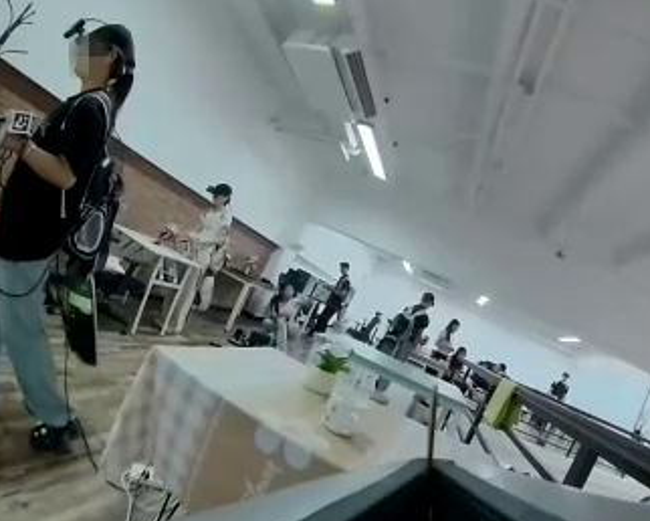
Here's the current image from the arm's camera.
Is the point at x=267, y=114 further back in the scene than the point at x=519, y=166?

yes

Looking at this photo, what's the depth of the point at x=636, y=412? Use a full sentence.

Relative to the camera, the point at x=636, y=412 sits at a depth of 2.51 m.

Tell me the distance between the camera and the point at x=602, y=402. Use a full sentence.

Relative to the camera, the point at x=602, y=402 sits at a depth of 2.83 m.

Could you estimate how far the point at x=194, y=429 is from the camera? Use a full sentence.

As far as I can tell, the point at x=194, y=429 is 0.59 m from the camera.

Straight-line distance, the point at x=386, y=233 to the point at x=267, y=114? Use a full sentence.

The vector from the point at x=386, y=233 to the point at x=267, y=114 has a length of 2.33 m.

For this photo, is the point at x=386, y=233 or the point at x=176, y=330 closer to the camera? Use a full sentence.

In this photo, of the point at x=386, y=233 and the point at x=176, y=330, the one closer to the camera is the point at x=176, y=330.

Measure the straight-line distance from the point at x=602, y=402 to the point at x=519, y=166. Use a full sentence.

The 3D distance between the point at x=602, y=402 and the point at x=519, y=166 comes to 3.60 m.

